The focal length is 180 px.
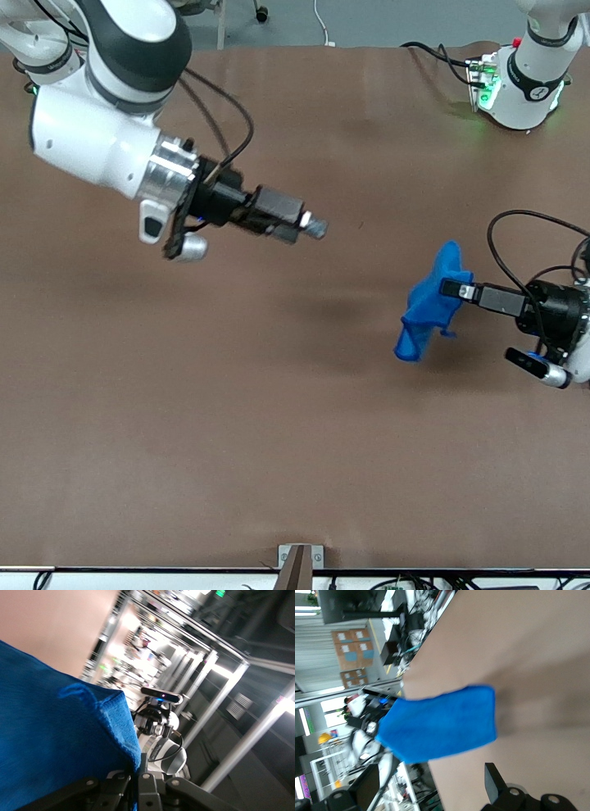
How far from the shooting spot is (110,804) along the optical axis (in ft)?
0.278

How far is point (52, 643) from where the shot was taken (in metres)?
0.791

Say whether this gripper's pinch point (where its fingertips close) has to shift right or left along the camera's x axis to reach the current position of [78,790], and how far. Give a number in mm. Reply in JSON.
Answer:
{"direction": "left", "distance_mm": 30}

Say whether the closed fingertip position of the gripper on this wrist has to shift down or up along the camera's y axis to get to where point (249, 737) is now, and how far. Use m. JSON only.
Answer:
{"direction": "down", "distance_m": 0.137}

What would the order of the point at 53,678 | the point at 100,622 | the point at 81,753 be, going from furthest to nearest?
the point at 100,622 > the point at 53,678 > the point at 81,753

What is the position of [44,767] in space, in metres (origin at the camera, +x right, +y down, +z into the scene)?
(-0.084, 0.052, 0.142)

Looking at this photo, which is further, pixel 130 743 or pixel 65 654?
pixel 65 654

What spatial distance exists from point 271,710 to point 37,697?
109.5 centimetres

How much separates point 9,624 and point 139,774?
1.971 ft

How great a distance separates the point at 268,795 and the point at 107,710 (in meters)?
2.639

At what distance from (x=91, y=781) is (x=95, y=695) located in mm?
60

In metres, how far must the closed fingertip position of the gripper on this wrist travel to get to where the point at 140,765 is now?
0.032

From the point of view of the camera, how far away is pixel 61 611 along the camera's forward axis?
28.51 inches

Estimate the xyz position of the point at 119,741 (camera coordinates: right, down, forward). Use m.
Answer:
(-0.021, 0.027, 0.126)

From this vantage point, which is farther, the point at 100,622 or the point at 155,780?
the point at 100,622

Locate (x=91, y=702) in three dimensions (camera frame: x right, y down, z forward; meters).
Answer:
(-0.038, 0.000, 0.118)

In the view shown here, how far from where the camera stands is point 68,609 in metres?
0.771

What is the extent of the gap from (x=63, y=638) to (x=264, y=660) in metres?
1.212

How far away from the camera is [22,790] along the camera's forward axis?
135mm

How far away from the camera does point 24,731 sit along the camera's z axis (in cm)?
14.9

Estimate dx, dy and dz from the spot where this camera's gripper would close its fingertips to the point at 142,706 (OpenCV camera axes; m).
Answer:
(-0.006, -0.052, 0.316)

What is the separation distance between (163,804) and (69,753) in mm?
85

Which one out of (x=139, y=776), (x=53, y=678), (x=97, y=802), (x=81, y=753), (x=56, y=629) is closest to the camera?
(x=97, y=802)

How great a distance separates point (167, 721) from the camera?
46.5 cm

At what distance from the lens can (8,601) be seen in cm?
46.1

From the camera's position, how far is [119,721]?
132mm

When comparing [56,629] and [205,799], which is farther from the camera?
[56,629]
